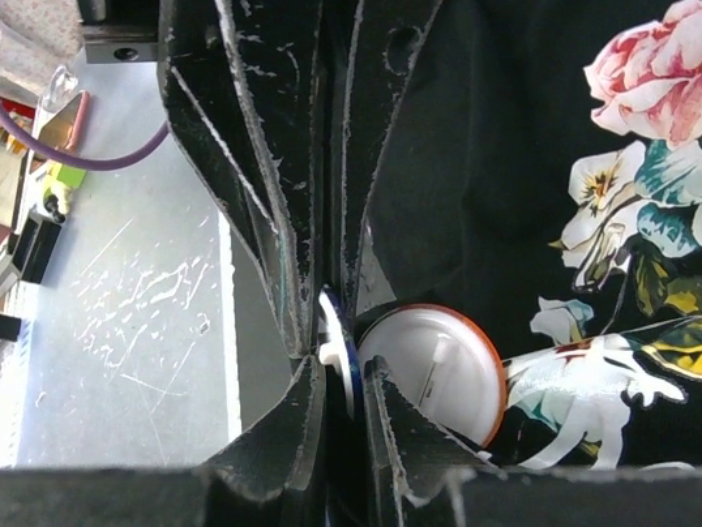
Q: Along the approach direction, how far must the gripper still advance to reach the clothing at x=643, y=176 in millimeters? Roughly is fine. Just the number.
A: 67
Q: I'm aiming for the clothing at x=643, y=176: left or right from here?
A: right
